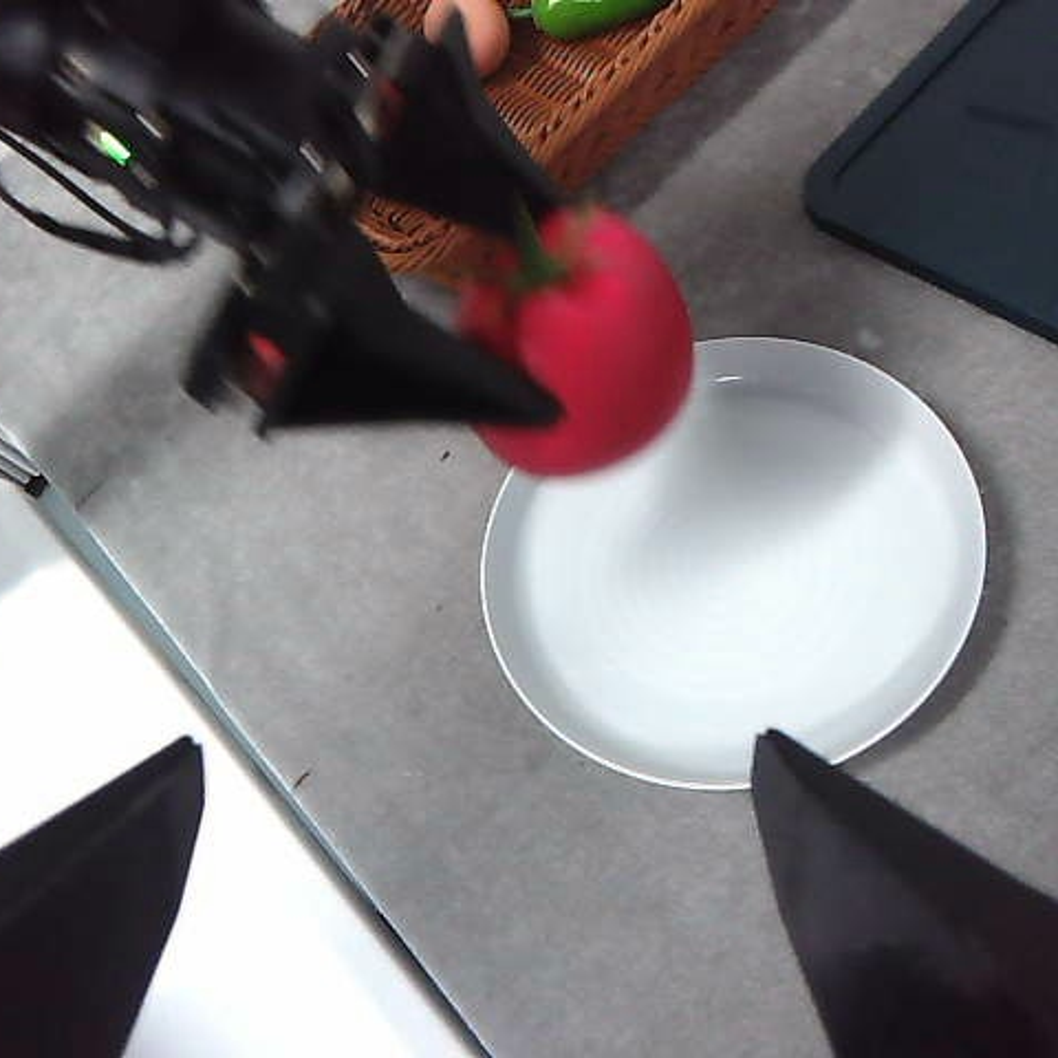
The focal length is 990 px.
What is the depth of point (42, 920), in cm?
8.5
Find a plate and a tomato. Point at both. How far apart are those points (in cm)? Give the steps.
Plate: pixel (794, 598), depth ≈ 36.9 cm
Tomato: pixel (589, 340), depth ≈ 27.3 cm
Offset in the image plane ≈ 11.7 cm
Depth offset = 36.9 - 27.3 = 9.6 cm
Total distance = √(offset in the image plane² + depth offset²) = √(11.7² + 9.6²) = 15.1 cm
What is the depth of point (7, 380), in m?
0.61
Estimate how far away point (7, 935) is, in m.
0.08
